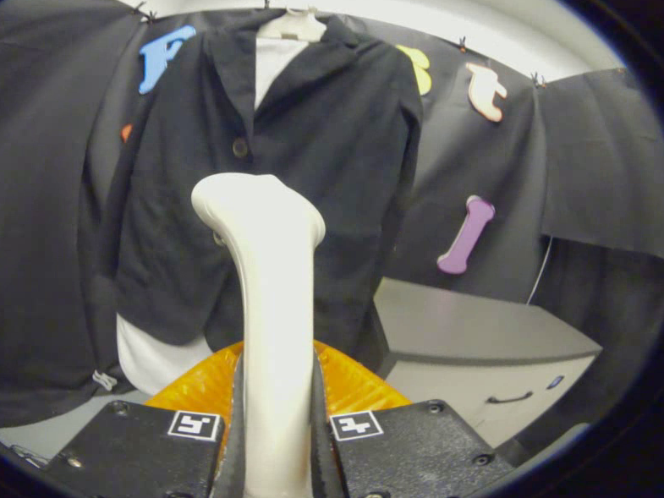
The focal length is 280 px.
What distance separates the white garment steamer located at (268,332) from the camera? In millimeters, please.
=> 111
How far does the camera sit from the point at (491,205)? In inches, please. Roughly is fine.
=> 34
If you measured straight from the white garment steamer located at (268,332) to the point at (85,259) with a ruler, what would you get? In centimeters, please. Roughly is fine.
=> 110
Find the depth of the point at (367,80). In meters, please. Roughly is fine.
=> 0.32
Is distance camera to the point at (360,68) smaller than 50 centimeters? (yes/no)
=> Yes
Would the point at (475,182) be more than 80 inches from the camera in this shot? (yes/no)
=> No
